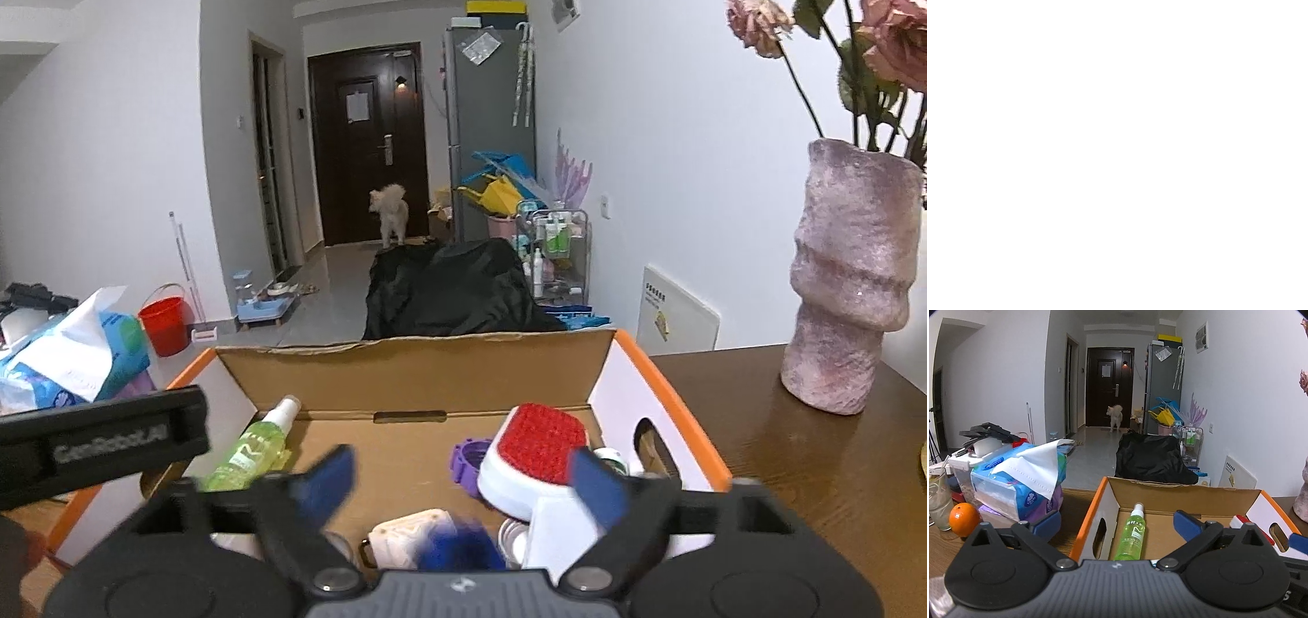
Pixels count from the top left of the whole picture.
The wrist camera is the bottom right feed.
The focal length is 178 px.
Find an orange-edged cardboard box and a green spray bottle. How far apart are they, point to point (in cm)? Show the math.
Orange-edged cardboard box: pixel (1092, 506), depth ~ 22.4 cm
Green spray bottle: pixel (1132, 532), depth ~ 23.8 cm
Difference across the image ~ 6.8 cm
Depth difference = 23.8 - 22.4 = 1.4 cm
Straight-line distance = sqrt(difference across the image**2 + depth difference**2) = sqrt(6.8**2 + 1.4**2) = 6.9 cm
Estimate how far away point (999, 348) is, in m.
1.82
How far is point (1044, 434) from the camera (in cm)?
240.4
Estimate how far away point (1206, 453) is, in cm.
160.7
